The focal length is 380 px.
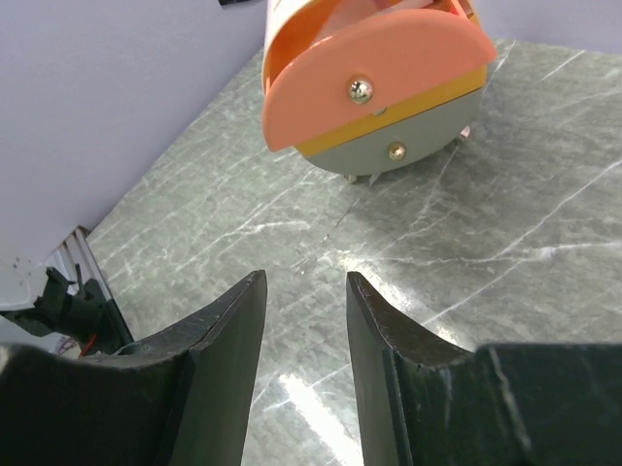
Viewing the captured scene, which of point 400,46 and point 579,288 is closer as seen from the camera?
point 400,46

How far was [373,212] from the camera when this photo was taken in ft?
1.67

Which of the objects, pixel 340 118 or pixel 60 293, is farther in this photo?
pixel 60 293

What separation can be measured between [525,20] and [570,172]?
0.24 meters

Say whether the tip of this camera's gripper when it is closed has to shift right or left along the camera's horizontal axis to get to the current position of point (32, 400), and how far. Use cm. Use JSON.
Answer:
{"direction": "left", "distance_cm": 2.1}

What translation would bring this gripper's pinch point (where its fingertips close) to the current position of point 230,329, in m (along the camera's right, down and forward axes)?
(-0.016, 0.005, -0.058)

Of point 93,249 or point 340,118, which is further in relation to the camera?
point 93,249

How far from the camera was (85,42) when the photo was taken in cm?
70.6

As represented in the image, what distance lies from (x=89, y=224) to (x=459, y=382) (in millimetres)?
983

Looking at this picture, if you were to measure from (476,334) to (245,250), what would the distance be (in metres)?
0.34

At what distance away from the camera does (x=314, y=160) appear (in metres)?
0.48

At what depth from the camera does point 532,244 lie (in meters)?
0.40

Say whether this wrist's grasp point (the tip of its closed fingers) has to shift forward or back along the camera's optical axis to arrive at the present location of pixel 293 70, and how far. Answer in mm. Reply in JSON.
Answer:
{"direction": "forward", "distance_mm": 156}

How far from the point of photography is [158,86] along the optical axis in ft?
2.70

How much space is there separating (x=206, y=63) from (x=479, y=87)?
679 millimetres

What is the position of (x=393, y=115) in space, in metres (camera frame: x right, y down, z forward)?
(0.080, -0.124, 0.409)

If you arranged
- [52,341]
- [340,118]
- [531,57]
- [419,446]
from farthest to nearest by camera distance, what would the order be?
[52,341]
[531,57]
[340,118]
[419,446]

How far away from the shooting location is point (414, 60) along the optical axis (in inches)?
12.06

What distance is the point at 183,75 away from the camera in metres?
0.84

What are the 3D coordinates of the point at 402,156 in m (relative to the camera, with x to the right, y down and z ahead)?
(0.102, -0.090, 0.462)

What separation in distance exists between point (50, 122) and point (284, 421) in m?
0.71

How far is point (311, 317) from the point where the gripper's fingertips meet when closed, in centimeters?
33.6

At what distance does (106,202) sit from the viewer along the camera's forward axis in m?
0.86

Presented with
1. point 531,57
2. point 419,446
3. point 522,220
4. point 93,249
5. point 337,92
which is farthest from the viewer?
point 93,249

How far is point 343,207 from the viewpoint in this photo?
21.11 inches

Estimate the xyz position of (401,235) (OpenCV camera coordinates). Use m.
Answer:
(0.103, 0.006, 0.473)

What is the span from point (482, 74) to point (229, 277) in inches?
16.43
